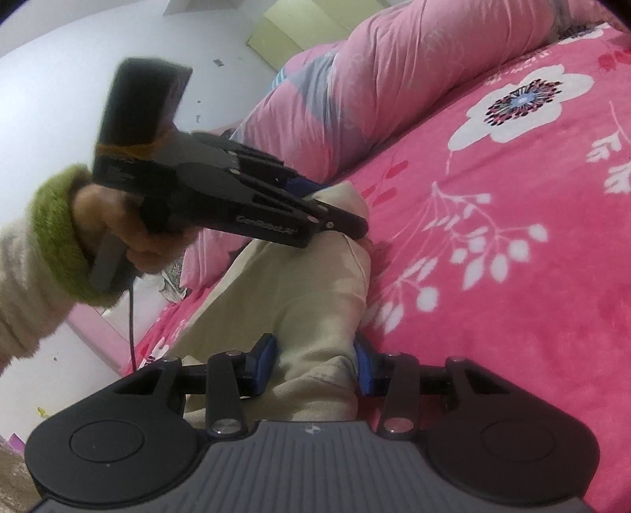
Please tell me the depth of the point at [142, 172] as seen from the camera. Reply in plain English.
The point at [142, 172] has a depth from the camera of 12.0 cm.
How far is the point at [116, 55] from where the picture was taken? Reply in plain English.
The estimated depth of the point at [116, 55] from the camera is 116.6 cm.
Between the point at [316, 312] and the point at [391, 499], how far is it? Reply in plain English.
The distance separating the point at [391, 499] and the point at [316, 312] is roughly 10.0 cm.
